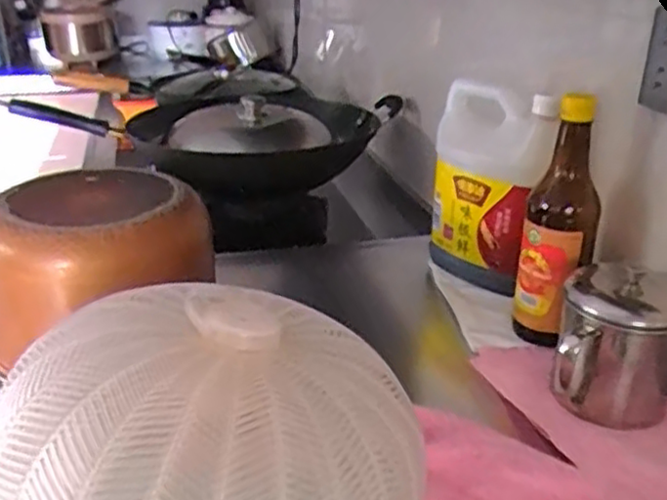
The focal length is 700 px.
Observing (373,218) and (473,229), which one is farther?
(373,218)

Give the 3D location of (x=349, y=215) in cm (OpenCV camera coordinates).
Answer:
(2.8, -6.3, 127.4)

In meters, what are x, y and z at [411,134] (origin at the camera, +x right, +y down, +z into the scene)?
(0.156, -0.231, 1.404)

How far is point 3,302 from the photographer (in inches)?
24.34

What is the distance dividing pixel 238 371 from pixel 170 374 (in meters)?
0.03

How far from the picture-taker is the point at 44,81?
7.982 feet

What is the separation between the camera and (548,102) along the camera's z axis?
708mm

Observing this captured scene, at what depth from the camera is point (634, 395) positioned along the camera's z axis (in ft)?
1.89

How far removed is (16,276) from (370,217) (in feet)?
3.48

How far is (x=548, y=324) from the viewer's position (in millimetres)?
667

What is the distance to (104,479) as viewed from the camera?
0.946 ft

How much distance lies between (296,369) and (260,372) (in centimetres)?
2.3

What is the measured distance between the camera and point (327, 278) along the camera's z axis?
0.98 m

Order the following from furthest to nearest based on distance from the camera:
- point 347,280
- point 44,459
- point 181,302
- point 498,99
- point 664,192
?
1. point 347,280
2. point 498,99
3. point 664,192
4. point 181,302
5. point 44,459

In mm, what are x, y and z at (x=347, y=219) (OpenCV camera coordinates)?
(25, -56, 1276)

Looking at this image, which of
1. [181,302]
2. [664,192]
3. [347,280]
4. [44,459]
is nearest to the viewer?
[44,459]

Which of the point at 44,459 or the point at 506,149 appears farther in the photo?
the point at 506,149

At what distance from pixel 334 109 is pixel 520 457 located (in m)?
0.82

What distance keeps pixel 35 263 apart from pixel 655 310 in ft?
1.70

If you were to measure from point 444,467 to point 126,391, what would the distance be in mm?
282

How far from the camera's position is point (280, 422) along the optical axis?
32.2 cm

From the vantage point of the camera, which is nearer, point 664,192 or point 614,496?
point 614,496

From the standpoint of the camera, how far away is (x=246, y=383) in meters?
0.33
